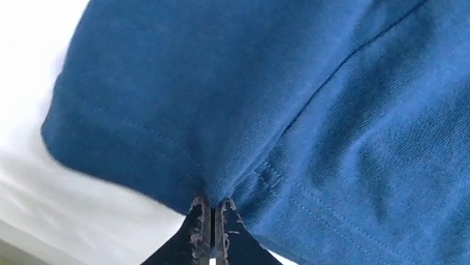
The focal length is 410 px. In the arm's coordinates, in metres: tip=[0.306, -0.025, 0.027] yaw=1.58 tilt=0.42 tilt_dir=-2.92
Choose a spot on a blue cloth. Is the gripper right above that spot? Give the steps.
Blue cloth: at (333, 70)
Spot straight below the gripper: (211, 190)
Error right in the picture ≈ 0.042 m
Error up in the picture ≈ 0.046 m
Picture right, in the arm's axes = (cos(yaw), sin(yaw)) = (cos(1.58), sin(1.58)) = (-0.009, 1.000)
Picture up, in the arm's axes = (-sin(yaw), cos(yaw)) = (-1.000, -0.009)
Move = error right × picture right + error up × picture up = 0.042 × (-0.009, 1.000) + 0.046 × (-1.000, -0.009) = (-0.046, 0.042) m
Goal = tip + move = (0.306, -0.025) + (-0.046, 0.042) = (0.260, 0.017) m
Length of the move = √((-0.046)² + 0.042²) = 0.062 m
Lined up (within 0.02 m)? 0.062 ≥ 0.02, so no
